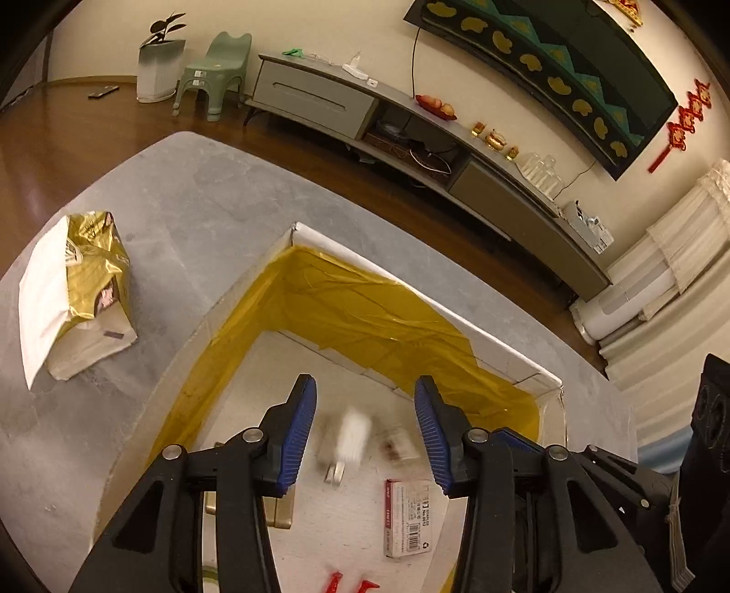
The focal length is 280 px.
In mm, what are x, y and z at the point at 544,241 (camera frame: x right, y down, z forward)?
(928, -351, 1212)

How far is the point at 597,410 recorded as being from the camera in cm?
39.2

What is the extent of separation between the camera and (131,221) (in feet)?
0.73

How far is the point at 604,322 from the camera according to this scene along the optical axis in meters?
1.34

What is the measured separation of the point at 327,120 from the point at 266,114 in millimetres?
600

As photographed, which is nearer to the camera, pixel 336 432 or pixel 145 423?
pixel 145 423

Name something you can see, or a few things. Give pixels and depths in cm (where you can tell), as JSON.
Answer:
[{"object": "gray stone table", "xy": [192, 219], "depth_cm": 25.8}, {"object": "block", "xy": [351, 440], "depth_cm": 21.1}, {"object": "brown wood floor", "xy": [69, 132]}]

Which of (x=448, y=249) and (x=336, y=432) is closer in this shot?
(x=336, y=432)

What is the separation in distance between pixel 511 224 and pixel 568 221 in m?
0.50

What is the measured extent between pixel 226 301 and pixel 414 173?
1.29m

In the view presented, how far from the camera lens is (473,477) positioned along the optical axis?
2.45 inches

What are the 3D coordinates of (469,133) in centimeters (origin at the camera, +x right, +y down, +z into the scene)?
(53.1, -89.5, 115.8)

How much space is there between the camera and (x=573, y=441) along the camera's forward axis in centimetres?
32.0

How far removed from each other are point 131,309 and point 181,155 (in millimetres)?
270

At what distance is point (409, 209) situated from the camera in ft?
4.30

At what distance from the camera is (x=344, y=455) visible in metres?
0.20

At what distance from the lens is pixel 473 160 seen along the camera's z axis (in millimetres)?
1059

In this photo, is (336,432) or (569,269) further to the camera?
(569,269)
